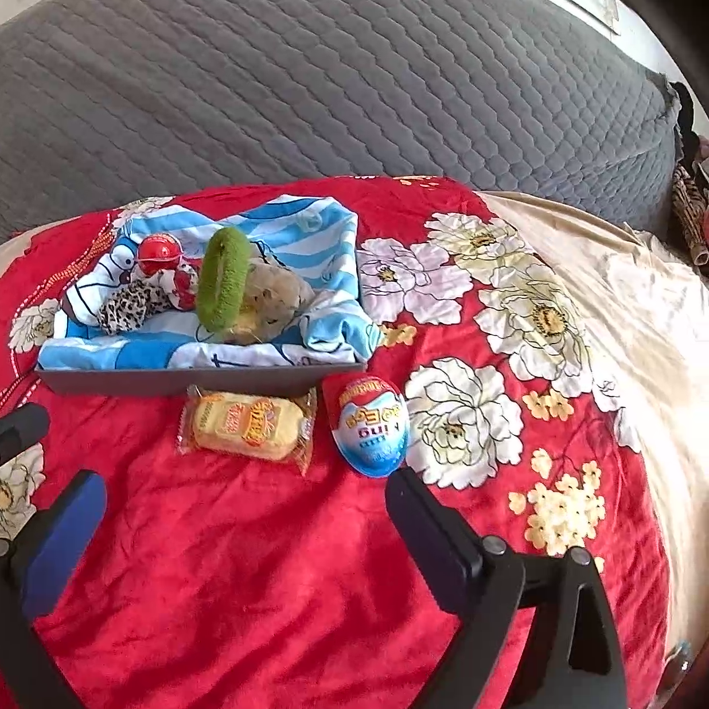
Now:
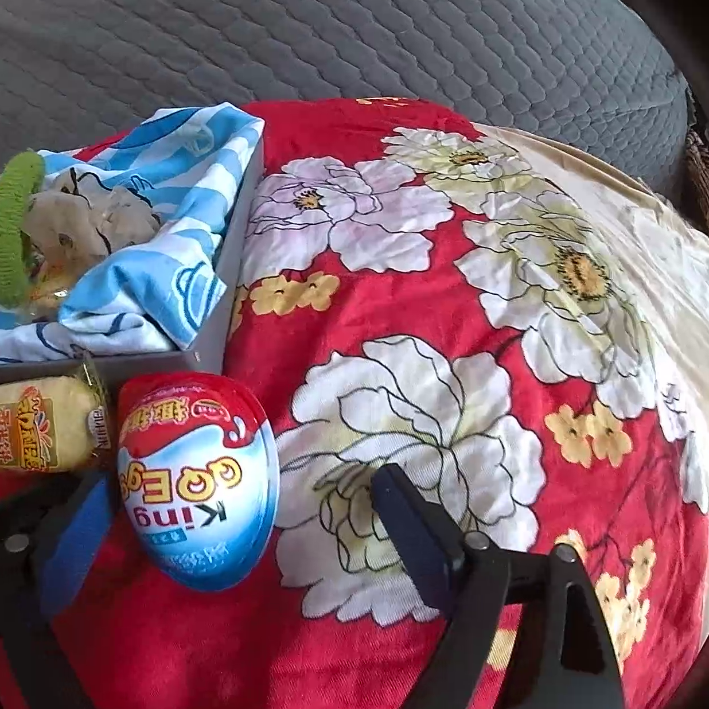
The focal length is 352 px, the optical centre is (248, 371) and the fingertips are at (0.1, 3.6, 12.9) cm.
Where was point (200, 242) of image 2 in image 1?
[359, 308]
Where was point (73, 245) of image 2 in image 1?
[271, 296]
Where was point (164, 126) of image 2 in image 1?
[288, 209]
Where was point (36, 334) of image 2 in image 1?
[276, 349]
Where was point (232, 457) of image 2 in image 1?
[398, 406]
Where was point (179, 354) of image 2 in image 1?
[360, 364]
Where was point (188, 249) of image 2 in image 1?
[364, 313]
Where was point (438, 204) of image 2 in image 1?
[464, 279]
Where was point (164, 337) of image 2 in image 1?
[355, 355]
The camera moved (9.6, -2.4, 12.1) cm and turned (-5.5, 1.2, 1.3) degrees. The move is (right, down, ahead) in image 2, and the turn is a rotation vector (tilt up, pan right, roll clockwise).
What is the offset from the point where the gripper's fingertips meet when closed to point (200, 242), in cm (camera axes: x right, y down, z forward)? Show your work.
Same point in image 1: (359, 308)
Lens distortion: too large to triangulate
Estimated depth ≈ 13.1 cm
Right of the camera ≈ -1.9 cm
Down from the camera ≈ -5.1 cm
From the fingertips = (right, down, depth) - fingertips = (-1.9, -5.1, 13.1) - (0.1, 3.6, 12.9) = (-2.0, -8.7, 0.2) cm
Would the fingertips close on that exact spot? no
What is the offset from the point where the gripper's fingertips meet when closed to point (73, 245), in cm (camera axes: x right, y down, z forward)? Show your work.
Same point in image 1: (271, 296)
Lens distortion: too large to triangulate
Estimated depth ≈ 14.1 cm
Right of the camera ≈ -8.1 cm
Down from the camera ≈ -5.8 cm
From the fingertips = (right, down, depth) - fingertips = (-8.1, -5.8, 14.1) - (0.1, 3.6, 12.9) = (-8.2, -9.4, 1.2) cm
Would the fingertips close on that exact spot? no
